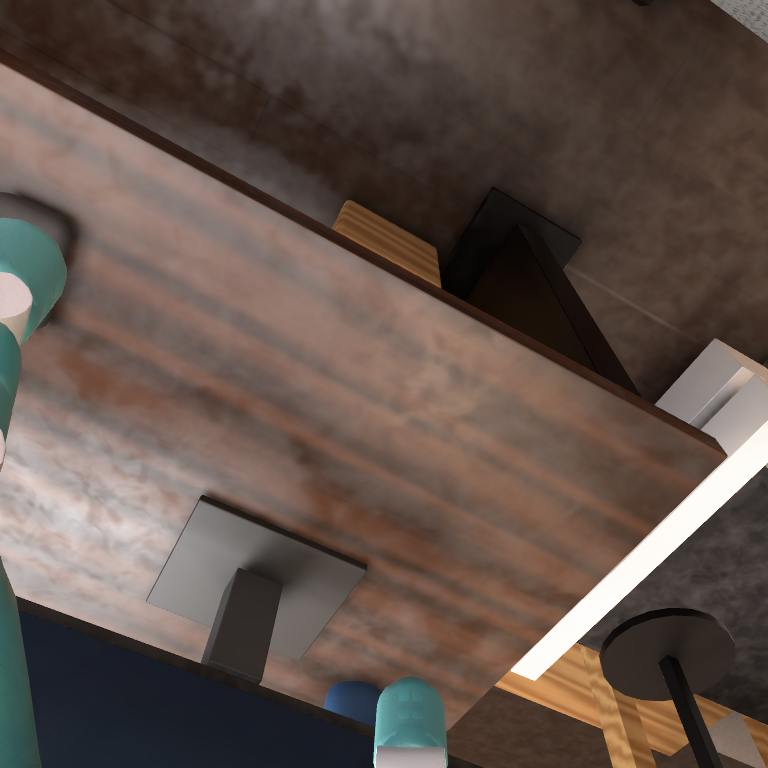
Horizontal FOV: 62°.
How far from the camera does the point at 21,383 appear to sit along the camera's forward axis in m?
0.558

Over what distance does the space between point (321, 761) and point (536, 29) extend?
1.091 meters

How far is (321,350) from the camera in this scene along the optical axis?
20.98 inches

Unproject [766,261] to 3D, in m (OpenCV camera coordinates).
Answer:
(0.742, -0.238, 1.246)

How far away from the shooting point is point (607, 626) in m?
1.386

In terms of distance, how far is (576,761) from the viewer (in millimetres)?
2070

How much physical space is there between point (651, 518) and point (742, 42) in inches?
35.38

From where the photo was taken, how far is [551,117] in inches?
44.57

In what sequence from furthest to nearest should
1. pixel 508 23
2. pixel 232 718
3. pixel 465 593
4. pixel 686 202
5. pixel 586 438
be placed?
pixel 686 202
pixel 508 23
pixel 465 593
pixel 586 438
pixel 232 718

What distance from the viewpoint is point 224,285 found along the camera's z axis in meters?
0.508

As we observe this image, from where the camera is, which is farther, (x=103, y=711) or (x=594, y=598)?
(x=594, y=598)

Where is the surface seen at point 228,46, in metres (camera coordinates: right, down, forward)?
(-0.265, -0.575, 1.094)

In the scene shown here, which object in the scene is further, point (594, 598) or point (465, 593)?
point (594, 598)

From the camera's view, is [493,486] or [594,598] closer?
[493,486]

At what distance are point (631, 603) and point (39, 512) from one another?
1.169 meters

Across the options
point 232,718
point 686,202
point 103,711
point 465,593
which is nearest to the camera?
point 103,711

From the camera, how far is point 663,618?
2.166ft

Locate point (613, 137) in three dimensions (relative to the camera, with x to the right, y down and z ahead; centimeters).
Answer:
(40.9, -43.9, 114.5)

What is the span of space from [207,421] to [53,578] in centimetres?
27.6

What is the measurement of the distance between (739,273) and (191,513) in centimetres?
114.2

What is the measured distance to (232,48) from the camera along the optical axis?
1.095 m

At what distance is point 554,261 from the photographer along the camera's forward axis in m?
1.072

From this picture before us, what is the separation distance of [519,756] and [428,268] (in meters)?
1.733
